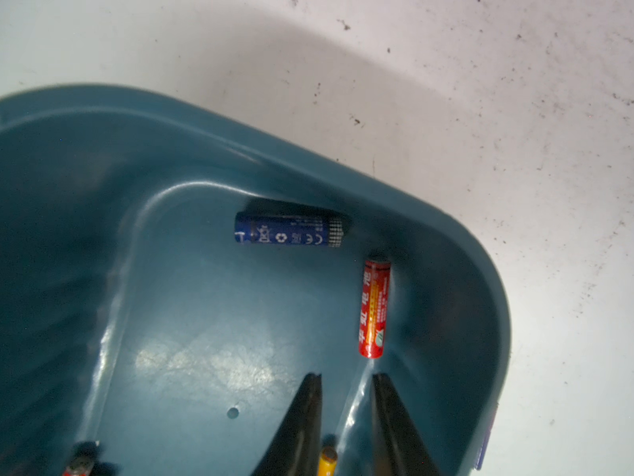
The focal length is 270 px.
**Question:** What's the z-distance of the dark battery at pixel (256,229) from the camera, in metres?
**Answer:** About 0.119 metres.

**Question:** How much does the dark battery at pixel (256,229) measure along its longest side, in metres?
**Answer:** About 0.049 metres.

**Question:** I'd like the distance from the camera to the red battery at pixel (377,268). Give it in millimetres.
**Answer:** About 136 millimetres.

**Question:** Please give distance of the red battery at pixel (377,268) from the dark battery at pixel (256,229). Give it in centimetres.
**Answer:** About 6.2 centimetres.

